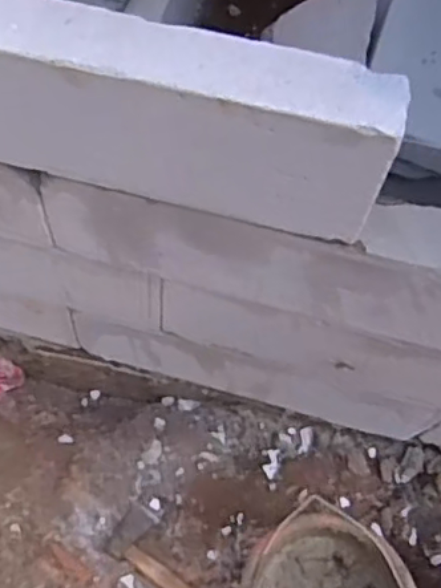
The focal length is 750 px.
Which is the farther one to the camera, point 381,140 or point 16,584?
point 16,584

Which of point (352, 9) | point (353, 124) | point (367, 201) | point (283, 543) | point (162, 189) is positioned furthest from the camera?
point (352, 9)

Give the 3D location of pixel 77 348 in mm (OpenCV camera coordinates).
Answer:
(-251, 95, 1316)

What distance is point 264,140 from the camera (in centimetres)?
68.5

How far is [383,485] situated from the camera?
1.318 metres

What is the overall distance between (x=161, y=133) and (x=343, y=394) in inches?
23.91

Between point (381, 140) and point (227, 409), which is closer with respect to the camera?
point (381, 140)

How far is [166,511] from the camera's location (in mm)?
1322

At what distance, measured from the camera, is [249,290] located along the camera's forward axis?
3.119 ft

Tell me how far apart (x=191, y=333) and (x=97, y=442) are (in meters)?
0.363

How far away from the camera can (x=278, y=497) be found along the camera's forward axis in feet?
4.356

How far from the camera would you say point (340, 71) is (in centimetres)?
65.7

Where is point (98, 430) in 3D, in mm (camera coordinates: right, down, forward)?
(-223, 248, 1383)

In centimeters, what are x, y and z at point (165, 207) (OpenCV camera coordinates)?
(-6.3, -9.8, 84.3)

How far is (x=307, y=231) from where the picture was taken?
2.645 feet

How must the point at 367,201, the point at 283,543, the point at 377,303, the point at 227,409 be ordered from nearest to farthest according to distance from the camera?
the point at 367,201
the point at 377,303
the point at 283,543
the point at 227,409

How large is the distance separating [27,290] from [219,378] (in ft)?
1.127

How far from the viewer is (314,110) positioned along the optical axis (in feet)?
2.100

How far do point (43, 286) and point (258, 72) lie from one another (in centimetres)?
60.2

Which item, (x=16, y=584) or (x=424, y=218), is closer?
(x=424, y=218)

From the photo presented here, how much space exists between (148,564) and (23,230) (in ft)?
2.102

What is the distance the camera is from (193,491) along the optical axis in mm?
1341

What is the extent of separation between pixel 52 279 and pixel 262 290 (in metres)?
0.340
